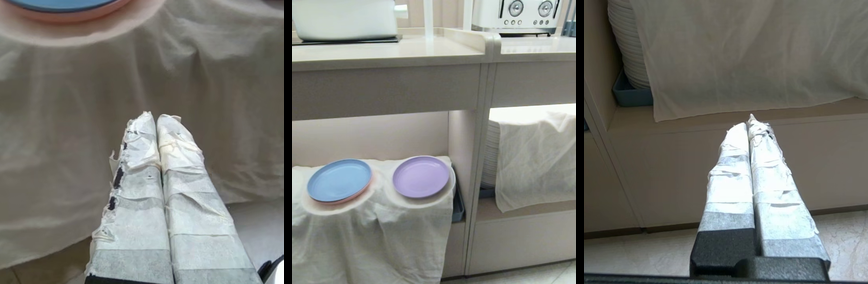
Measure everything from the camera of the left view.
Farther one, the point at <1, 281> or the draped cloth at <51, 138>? the point at <1, 281>
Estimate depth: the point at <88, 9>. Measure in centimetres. approx. 36.4 cm
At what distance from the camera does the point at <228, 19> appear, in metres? approx. 0.412 m
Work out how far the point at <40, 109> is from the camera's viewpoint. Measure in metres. approx. 0.378 m
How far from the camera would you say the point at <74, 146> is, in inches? approx. 16.0 in
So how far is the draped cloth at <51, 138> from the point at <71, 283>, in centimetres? approx. 42.5 cm
